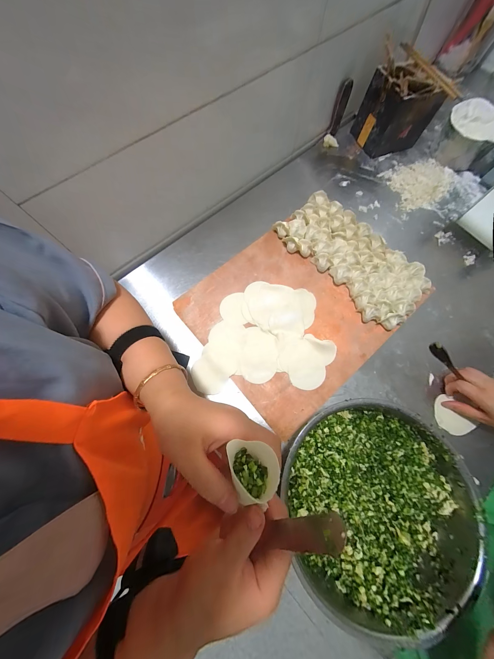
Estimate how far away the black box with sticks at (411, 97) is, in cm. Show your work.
Edges: (427, 61), (358, 146)
True size: about 28.6 cm
Size in pixels = sqrt((427 - 358)^2 + (146 - 61)^2) = 109 px
Focal length: about 220 px
Distance from the camera = focal length * true size / size in pixels = 220 * 28.6 / 109 = 57.7 cm
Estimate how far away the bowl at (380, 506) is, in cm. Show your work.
Edges: (382, 403), (382, 640)
True size: about 36.7 cm
Size in pixels = 640 - 403 = 237 px
Distance from the camera = focal length * true size / size in pixels = 220 * 36.7 / 237 = 34.1 cm
